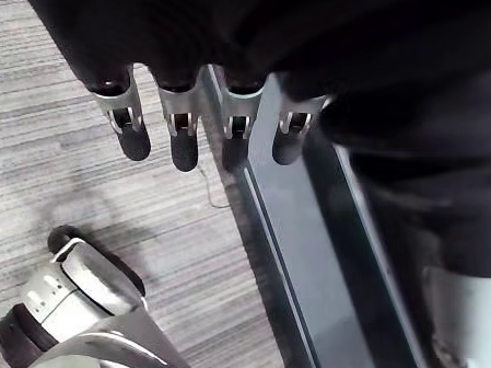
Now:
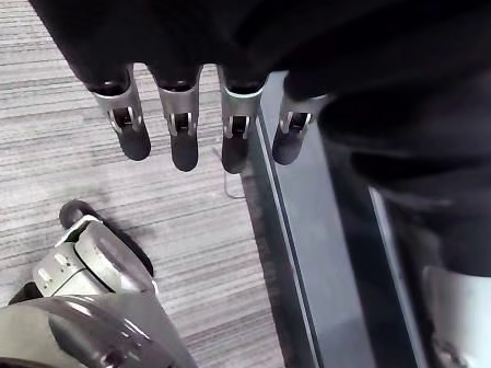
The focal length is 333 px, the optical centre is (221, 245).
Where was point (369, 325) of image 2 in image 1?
[362, 322]
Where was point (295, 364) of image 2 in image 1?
[295, 364]
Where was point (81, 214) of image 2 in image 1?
[68, 238]
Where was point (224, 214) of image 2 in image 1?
[211, 224]
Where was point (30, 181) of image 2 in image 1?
[12, 213]
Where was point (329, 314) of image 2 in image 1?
[322, 317]
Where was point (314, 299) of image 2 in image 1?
[305, 303]
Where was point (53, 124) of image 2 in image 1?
[29, 154]
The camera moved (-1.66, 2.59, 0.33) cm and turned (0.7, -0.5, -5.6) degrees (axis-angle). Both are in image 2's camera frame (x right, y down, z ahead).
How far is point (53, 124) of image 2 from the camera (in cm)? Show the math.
Same point in image 1: (29, 154)
Lens distortion: small
With the camera's turn undone = (29, 154) rotated by (-0.7, 0.5, 5.6) degrees = (43, 141)
Disparity in y = 141 - 124 = 17 px
Pixels from centre = 141 - 245 = -104 px
Depth = (focal length * move down - pixels from centre * move ahead) / disparity = (333 * 2.59 - (-104) * 0.33) / 17 = (862.47 - (-34.32)) / 17 = 896.79 / 17 = 52.8 cm
